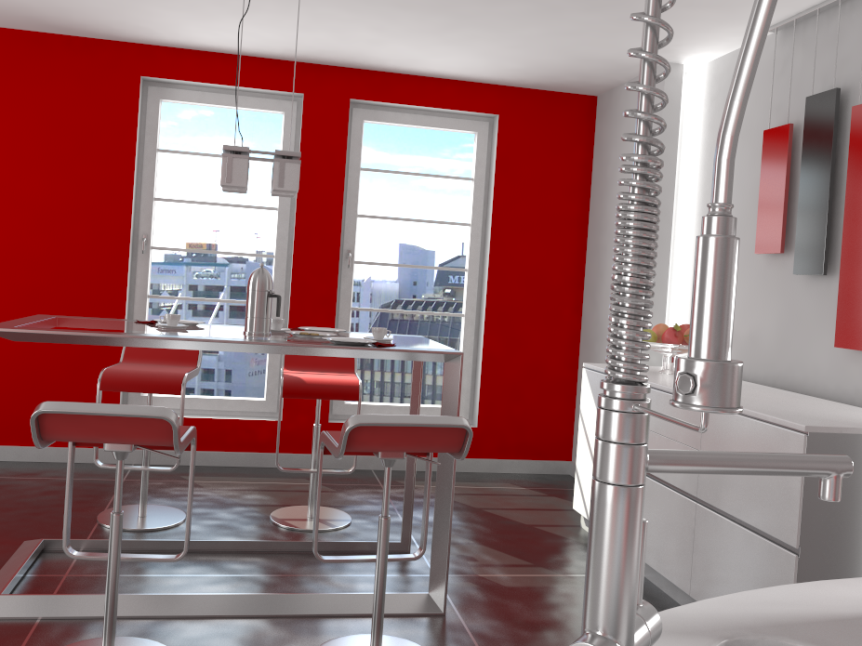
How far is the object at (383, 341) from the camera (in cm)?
337.4
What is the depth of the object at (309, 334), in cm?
336.4
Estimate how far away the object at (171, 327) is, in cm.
333.1
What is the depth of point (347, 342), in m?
3.157
